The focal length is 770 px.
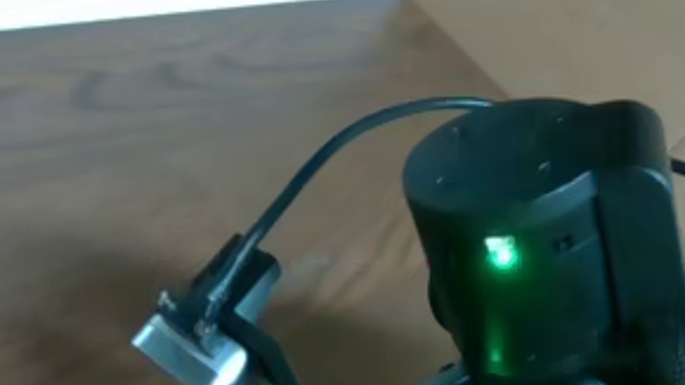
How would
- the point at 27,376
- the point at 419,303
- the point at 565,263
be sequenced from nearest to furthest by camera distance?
the point at 565,263 < the point at 27,376 < the point at 419,303

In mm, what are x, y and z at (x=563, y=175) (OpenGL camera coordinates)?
(51, 4, -174)

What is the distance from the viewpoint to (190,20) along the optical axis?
2.570ft

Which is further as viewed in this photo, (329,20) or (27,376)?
(329,20)

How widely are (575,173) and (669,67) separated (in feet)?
2.546

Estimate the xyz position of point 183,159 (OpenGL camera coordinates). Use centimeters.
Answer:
(-13.0, 2.6, -64.0)

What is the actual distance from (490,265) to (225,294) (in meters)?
0.117

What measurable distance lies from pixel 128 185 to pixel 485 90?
53.6 cm

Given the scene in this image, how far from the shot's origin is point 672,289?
18.5 centimetres

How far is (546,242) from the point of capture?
17.6 cm

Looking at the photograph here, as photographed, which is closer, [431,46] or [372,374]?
[372,374]

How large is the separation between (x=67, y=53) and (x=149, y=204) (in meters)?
0.170

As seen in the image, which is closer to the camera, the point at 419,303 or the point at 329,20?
the point at 419,303

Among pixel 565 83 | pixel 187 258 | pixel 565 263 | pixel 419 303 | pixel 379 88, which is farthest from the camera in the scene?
pixel 565 83

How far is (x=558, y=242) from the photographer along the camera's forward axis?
0.177 metres

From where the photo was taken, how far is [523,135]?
0.194 metres

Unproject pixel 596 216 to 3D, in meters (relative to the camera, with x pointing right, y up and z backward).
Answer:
(0.060, -0.006, -0.178)

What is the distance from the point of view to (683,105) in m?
0.868

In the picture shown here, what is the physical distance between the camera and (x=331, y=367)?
22.01 inches

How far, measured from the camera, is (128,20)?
2.418 ft

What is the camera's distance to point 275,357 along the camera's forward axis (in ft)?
0.858

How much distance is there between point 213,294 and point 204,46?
0.541 m
